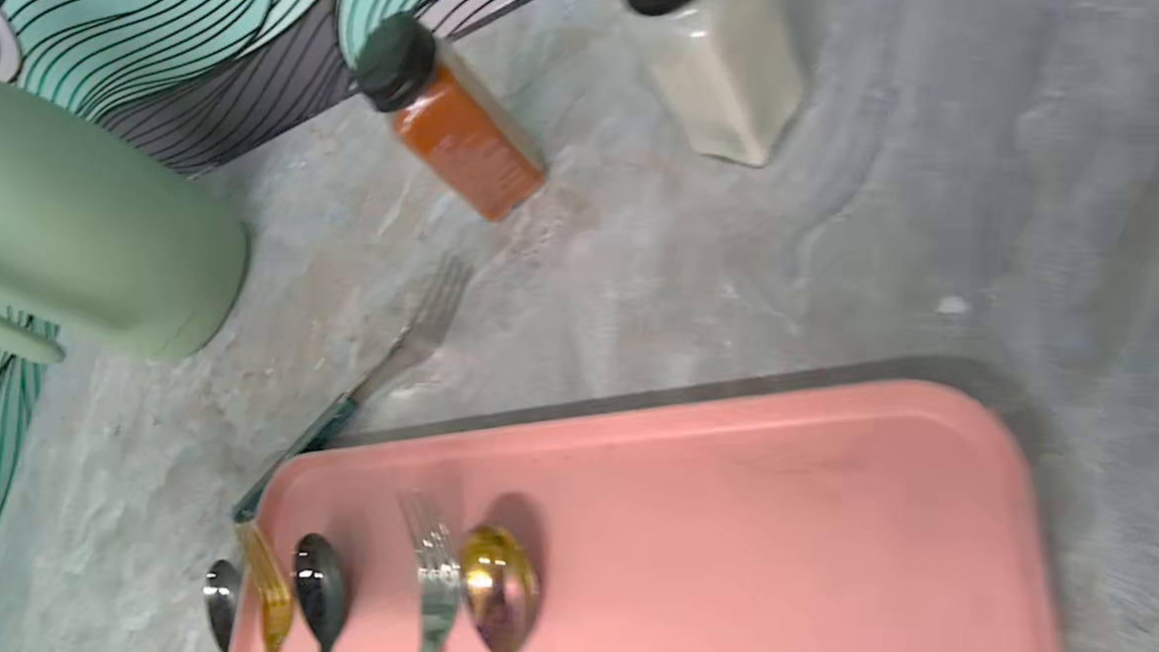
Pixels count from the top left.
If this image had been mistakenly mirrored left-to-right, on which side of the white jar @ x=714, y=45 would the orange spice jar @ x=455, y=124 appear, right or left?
Right
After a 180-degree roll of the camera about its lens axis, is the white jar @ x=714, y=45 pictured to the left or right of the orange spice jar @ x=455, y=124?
Left
